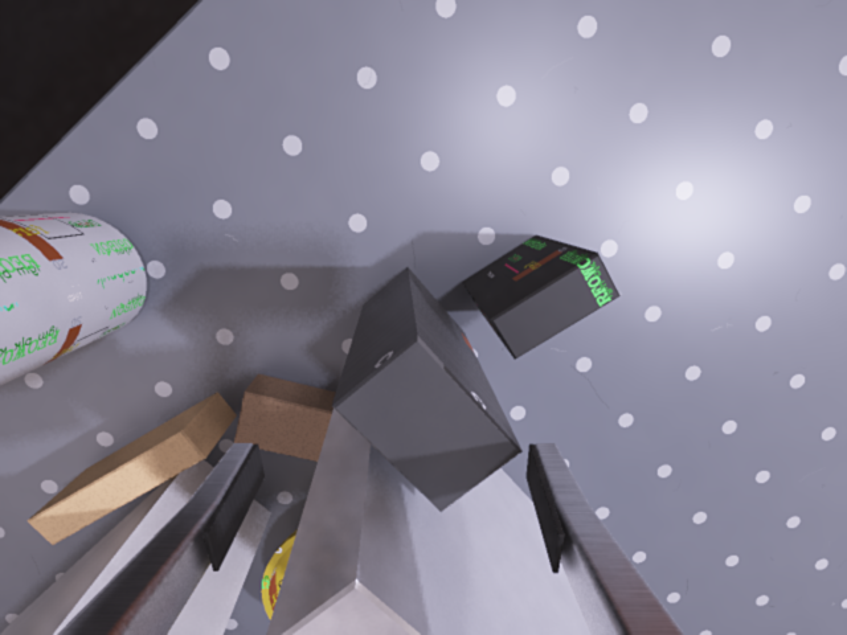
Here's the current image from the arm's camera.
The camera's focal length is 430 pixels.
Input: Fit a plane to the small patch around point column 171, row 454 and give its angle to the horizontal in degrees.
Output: 0
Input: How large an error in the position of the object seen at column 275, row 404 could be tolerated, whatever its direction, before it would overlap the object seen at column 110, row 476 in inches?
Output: 0.2
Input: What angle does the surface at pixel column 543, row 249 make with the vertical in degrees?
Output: 0
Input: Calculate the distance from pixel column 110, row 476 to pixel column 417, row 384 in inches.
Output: 6.1
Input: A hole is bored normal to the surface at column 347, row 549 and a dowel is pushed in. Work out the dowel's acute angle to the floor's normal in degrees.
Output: 90
